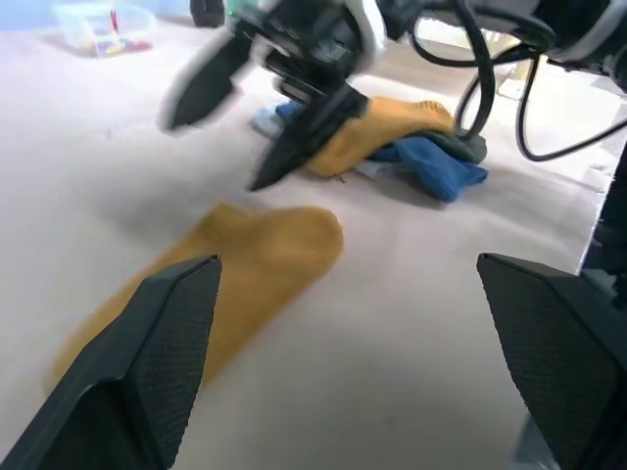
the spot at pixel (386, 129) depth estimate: 31 centimeters
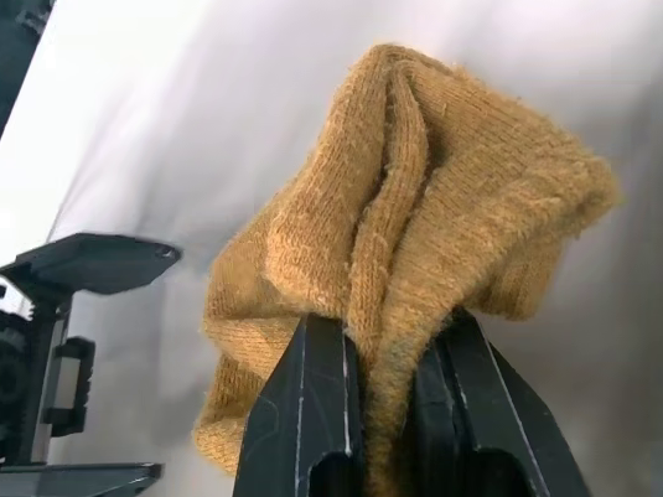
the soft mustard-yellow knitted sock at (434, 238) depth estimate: 7 centimeters
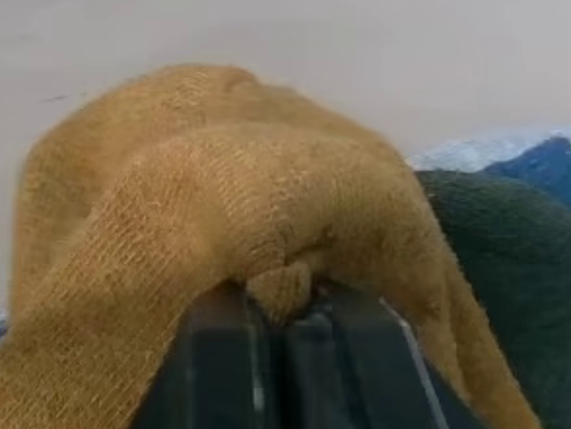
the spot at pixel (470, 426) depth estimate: 7 centimeters
